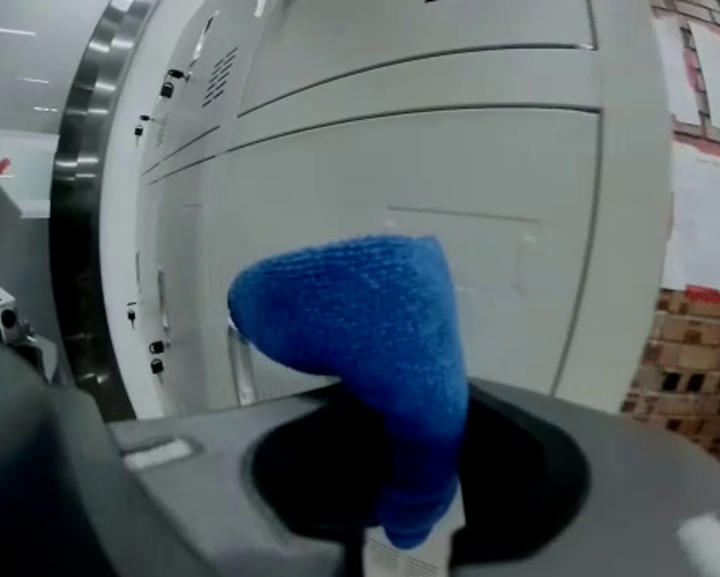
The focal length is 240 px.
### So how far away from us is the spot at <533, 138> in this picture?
71 mm

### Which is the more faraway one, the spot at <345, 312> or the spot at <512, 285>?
The spot at <512, 285>

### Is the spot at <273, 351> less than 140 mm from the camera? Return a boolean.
True

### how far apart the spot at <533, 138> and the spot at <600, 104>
34 mm

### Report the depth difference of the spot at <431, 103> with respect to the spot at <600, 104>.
44 mm

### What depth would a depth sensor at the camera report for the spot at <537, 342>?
85 mm

